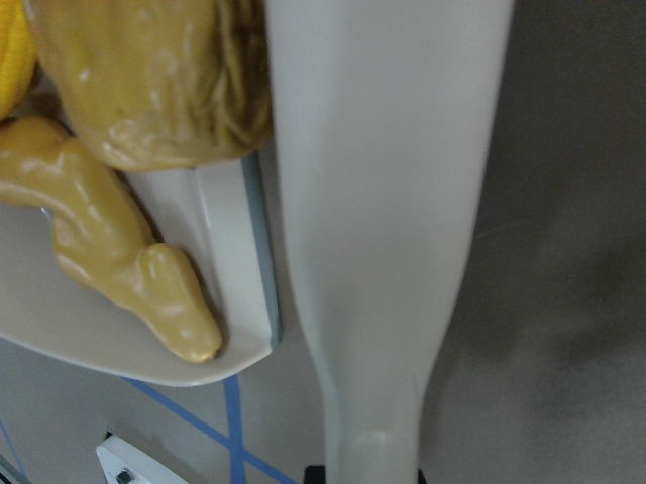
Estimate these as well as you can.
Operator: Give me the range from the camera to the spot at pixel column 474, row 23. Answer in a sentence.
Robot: The distance from the camera to the spot at pixel column 474, row 23 is 8.5 centimeters.
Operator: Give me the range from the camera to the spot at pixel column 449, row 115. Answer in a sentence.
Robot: The distance from the camera to the spot at pixel column 449, row 115 is 9.1 centimeters.
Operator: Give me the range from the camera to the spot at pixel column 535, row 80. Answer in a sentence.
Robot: The distance from the camera to the spot at pixel column 535, row 80 is 10.1 centimeters.
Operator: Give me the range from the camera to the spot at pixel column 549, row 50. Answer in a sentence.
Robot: The distance from the camera to the spot at pixel column 549, row 50 is 9.7 centimeters.
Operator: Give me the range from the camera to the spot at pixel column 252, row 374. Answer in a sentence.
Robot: The distance from the camera to the spot at pixel column 252, row 374 is 21.6 centimeters.
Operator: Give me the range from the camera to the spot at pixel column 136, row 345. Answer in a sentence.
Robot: The distance from the camera to the spot at pixel column 136, row 345 is 20.3 centimeters.
